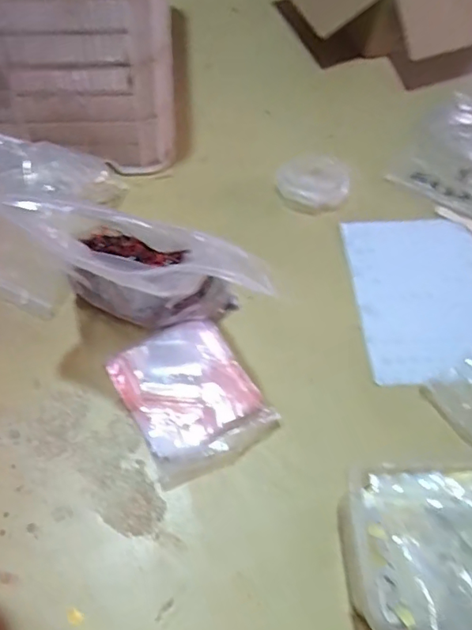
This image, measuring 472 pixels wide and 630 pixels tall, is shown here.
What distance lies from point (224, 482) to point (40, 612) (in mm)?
254

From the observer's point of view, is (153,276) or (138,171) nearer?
(153,276)

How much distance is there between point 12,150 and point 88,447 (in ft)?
1.418

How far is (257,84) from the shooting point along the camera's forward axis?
97.0 cm

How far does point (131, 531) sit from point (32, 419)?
195mm

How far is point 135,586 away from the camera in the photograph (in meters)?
0.555

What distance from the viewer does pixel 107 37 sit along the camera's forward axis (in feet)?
2.154

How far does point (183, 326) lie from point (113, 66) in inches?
14.51

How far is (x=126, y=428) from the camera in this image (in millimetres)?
637

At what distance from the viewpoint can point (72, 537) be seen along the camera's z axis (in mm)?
571

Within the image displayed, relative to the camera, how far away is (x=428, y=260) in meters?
0.812

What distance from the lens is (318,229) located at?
822mm

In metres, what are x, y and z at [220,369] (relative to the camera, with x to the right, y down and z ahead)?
(-0.024, 0.073, 0.663)

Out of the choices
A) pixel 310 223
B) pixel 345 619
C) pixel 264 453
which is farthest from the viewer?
pixel 310 223

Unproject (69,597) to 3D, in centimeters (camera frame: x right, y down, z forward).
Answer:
(-18.9, 31.9, 53.7)

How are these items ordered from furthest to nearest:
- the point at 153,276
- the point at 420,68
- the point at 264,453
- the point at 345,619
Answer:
1. the point at 420,68
2. the point at 264,453
3. the point at 345,619
4. the point at 153,276

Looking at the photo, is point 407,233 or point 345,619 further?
point 407,233

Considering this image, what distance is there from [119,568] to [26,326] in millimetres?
352

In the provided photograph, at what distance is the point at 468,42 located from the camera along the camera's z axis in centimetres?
98.7

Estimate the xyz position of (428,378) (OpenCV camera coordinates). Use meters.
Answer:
(0.251, 0.088, 0.709)

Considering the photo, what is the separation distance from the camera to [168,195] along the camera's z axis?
2.704ft

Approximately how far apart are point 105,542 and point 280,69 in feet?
2.858
